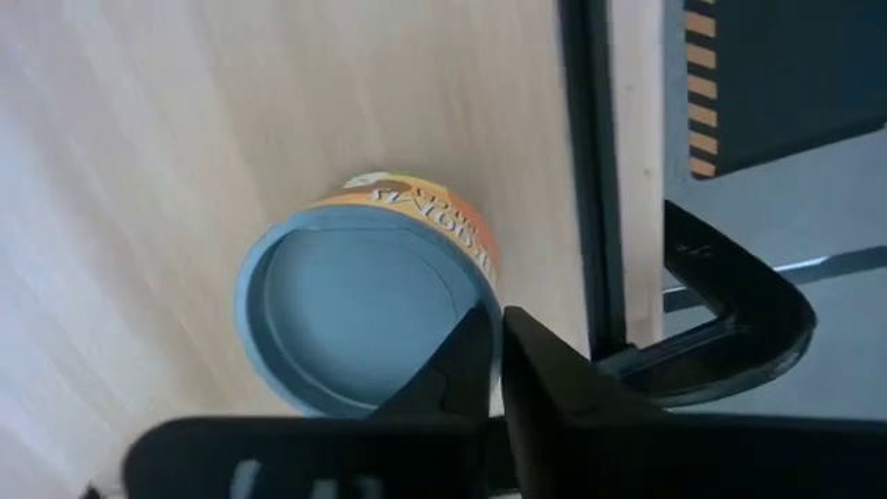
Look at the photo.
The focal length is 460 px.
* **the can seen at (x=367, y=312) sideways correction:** 3.1 centimetres to the left
